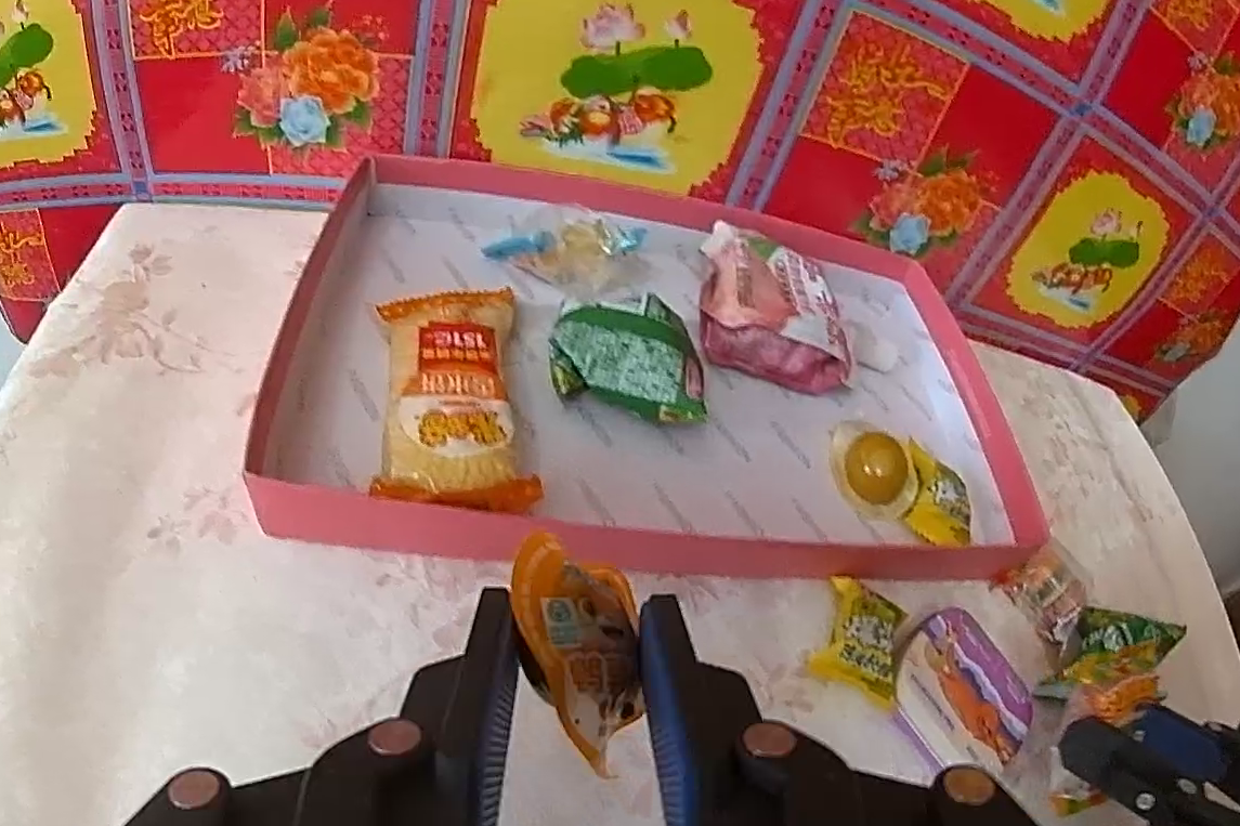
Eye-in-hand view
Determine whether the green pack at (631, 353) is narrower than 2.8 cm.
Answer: no
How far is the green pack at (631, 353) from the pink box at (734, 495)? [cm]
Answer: Estimated: 6.2 cm.
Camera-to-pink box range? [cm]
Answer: Depth: 22.9 cm.
